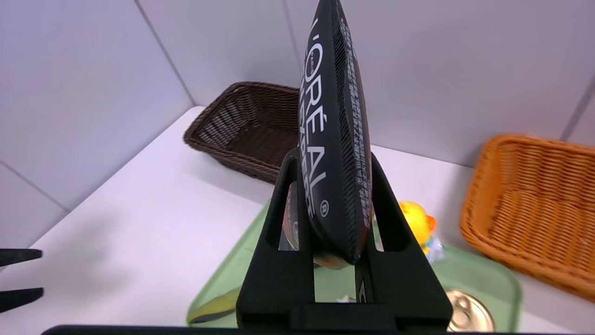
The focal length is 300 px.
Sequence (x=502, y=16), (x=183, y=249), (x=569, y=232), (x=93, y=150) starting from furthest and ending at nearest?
(x=93, y=150), (x=183, y=249), (x=569, y=232), (x=502, y=16)

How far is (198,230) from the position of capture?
54.7cm

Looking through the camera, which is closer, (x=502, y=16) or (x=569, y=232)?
(x=502, y=16)

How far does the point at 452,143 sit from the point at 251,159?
334mm

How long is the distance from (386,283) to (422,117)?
1.497 feet

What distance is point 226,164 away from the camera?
2.046ft

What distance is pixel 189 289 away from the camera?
1.524 feet

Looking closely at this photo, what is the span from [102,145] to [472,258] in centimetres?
73.8

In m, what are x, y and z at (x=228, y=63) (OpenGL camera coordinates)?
(-0.159, 0.238, -0.669)

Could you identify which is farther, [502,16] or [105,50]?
[105,50]

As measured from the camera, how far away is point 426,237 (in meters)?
0.341

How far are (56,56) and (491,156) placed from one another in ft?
2.449

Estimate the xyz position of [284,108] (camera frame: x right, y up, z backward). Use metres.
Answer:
(-0.033, 0.134, -0.640)

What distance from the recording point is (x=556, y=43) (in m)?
0.329

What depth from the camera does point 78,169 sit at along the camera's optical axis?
2.076ft

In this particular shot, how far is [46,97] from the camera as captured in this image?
0.550 meters

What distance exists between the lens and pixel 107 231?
0.585 metres
